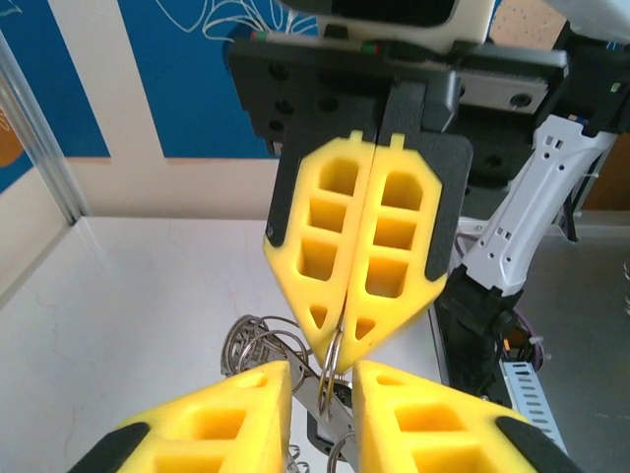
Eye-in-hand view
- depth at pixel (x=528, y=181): 40.1 cm.
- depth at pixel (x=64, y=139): 75.2 cm.
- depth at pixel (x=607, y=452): 44.9 cm.
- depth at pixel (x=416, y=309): 10.2 cm.
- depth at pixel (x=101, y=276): 69.4 cm.
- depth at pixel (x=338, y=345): 10.3 cm.
